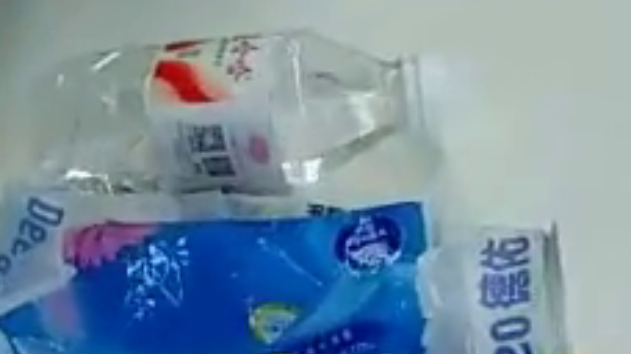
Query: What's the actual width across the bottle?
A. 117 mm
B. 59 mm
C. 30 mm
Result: B
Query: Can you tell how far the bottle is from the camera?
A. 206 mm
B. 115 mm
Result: A
